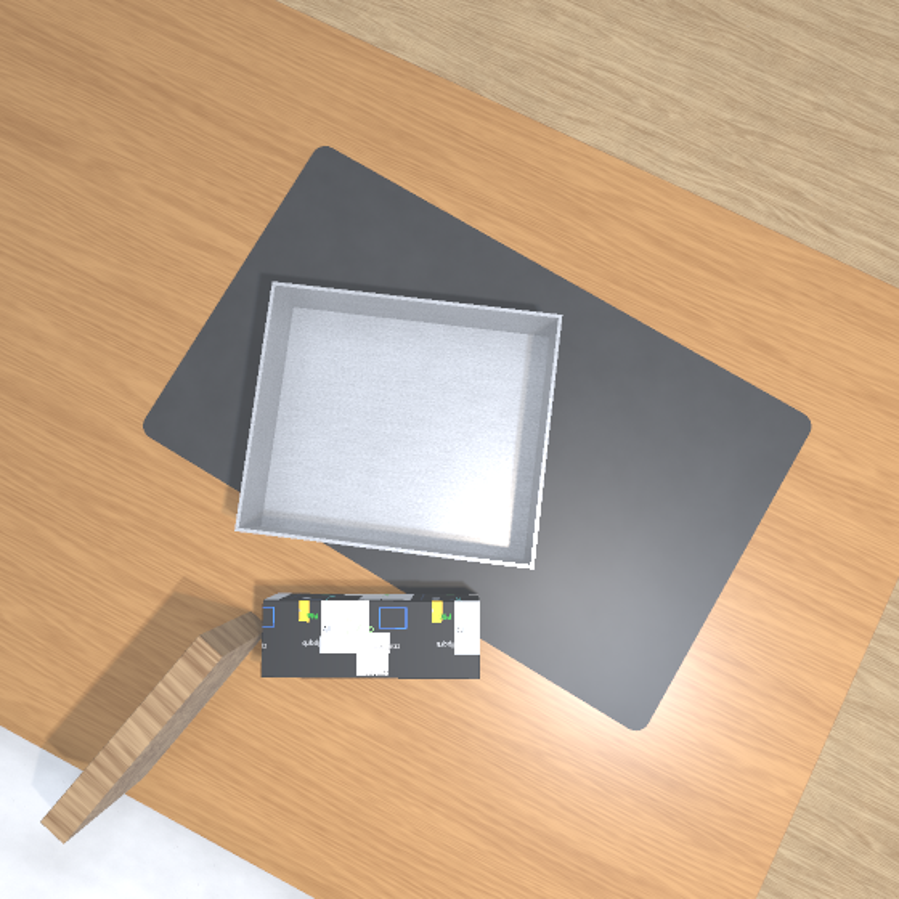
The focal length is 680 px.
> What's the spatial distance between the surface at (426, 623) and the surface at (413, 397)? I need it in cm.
approx. 26.5 centimetres
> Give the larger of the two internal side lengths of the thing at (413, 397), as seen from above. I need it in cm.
approx. 31.3 centimetres
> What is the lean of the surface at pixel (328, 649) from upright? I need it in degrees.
approx. 90°
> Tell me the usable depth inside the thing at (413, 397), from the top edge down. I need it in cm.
approx. 8.1 centimetres
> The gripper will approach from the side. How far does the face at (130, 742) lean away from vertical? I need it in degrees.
approx. 90°
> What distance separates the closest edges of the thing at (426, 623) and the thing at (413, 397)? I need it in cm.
approx. 4.3 centimetres
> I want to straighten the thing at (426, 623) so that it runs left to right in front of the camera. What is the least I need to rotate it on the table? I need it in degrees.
approx. 0°
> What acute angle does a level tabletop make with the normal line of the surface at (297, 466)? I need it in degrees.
approx. 90°
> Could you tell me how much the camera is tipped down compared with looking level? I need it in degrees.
approx. 85°
